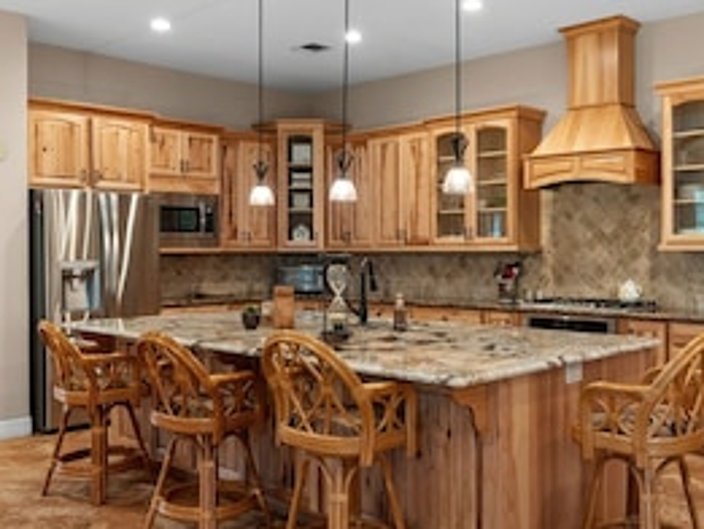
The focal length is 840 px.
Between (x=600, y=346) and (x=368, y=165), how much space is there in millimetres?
4460

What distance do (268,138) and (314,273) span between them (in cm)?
136

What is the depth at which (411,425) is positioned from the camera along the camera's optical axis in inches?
122

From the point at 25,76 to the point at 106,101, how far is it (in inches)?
48.7

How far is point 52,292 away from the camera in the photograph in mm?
6036

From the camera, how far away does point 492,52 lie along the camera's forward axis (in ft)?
22.5

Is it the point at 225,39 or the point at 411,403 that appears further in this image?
the point at 225,39

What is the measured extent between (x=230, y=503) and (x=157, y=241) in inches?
123

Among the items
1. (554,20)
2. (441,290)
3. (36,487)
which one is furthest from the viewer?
(441,290)

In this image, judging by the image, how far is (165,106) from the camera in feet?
25.2

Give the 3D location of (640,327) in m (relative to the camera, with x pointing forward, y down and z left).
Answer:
(5.33, 0.41, -1.90)

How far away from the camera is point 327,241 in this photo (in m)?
7.83

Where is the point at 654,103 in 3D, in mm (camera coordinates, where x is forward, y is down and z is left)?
(5853, -1156, -2183)

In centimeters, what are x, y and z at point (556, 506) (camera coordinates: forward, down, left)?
(324, 95, -82)

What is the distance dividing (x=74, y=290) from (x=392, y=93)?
3.44m

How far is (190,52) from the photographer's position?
708 cm

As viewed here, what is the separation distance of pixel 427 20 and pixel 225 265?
10.6 feet

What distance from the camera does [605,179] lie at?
221 inches

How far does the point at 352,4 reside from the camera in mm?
5629

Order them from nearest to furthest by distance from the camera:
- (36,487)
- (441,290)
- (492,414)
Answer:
(492,414), (36,487), (441,290)

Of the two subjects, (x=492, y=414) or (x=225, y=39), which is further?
(x=225, y=39)

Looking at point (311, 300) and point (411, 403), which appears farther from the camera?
point (311, 300)

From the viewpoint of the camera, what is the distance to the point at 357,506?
11.3 ft
